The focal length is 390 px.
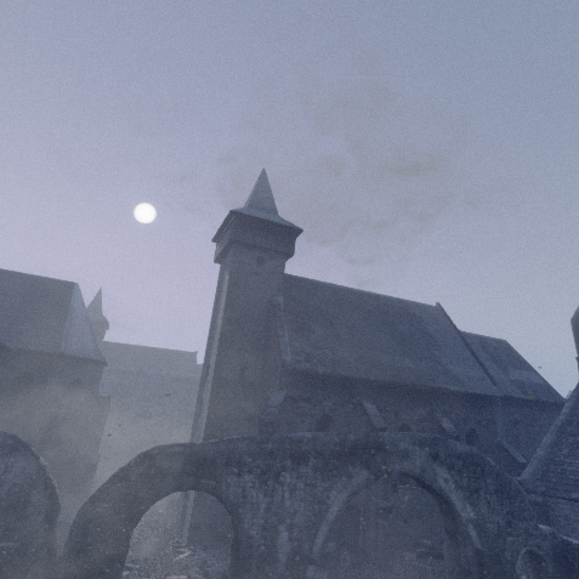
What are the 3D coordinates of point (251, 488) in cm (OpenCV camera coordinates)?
(-107, 594, 1236)

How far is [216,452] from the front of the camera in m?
12.3

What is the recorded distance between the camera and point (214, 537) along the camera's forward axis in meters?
17.2

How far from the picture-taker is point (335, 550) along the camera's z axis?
12616 mm

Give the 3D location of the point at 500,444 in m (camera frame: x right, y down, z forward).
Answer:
(11.31, 8.24, 20.88)

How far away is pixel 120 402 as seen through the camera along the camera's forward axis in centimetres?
3800

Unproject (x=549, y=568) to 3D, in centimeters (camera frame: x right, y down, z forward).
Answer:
(943, 1004, 1446)

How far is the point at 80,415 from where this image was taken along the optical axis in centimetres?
2298

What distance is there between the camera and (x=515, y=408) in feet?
74.8

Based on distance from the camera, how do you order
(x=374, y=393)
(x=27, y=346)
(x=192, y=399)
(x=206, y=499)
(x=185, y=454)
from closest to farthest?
1. (x=185, y=454)
2. (x=206, y=499)
3. (x=374, y=393)
4. (x=27, y=346)
5. (x=192, y=399)

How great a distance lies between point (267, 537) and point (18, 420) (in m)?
15.8

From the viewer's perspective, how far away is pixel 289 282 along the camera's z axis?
23.3 metres

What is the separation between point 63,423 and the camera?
22.7 meters

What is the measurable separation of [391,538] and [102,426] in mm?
16268

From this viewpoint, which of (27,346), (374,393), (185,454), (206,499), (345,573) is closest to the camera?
(185,454)

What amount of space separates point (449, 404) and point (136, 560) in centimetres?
1534

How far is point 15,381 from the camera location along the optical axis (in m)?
21.4

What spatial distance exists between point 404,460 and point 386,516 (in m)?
3.74

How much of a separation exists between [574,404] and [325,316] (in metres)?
14.5

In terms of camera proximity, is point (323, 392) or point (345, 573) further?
point (323, 392)

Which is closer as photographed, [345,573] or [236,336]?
[345,573]

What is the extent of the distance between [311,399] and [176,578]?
7689 mm

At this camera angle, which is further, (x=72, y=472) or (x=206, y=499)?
(x=72, y=472)
